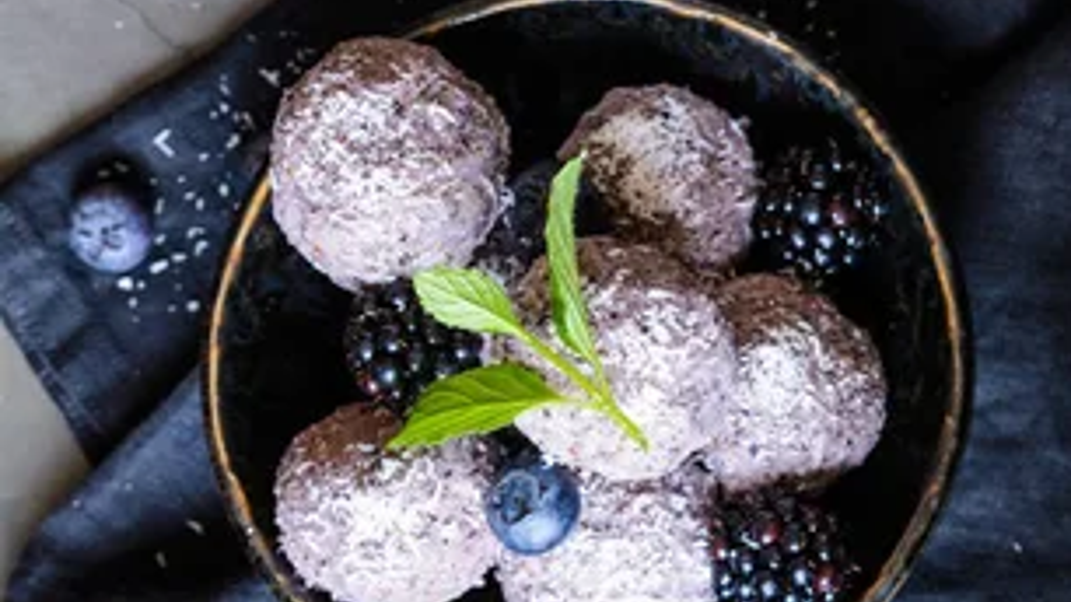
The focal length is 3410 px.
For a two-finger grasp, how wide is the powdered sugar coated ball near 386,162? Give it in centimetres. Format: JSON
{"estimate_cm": 4.0}
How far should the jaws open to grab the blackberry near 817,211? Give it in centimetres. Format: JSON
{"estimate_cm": 2.1}
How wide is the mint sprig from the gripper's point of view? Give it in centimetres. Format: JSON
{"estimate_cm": 4.3}
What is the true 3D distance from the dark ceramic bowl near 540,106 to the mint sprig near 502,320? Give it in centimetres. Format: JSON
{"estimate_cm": 7.2}
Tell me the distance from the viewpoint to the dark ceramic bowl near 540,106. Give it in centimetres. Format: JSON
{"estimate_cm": 56.7}
